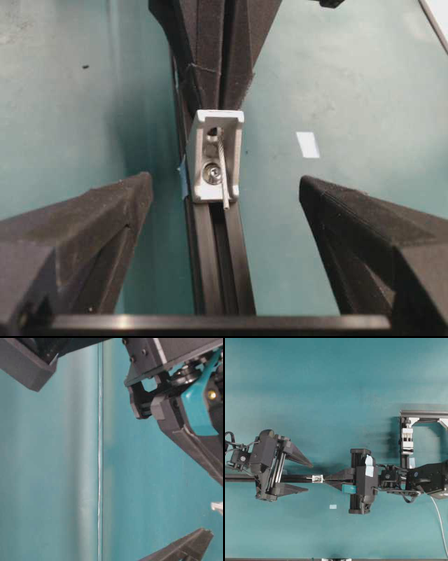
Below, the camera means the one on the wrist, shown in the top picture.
distance from camera to the spot at pixel (217, 96) ... 18 centimetres
the spot at pixel (409, 52) depth ... 32 centimetres
the black rail seen at (213, 266) range from camera ... 17 centimetres
the spot at pixel (352, 204) distance to camera ... 12 centimetres
distance camera to the spot at pixel (286, 309) ... 20 centimetres
foreground pick, the spot at pixel (161, 88) vs the spot at pixel (211, 118) ... the spot at pixel (211, 118)
the spot at pixel (37, 325) depth estimate ... 8 centimetres
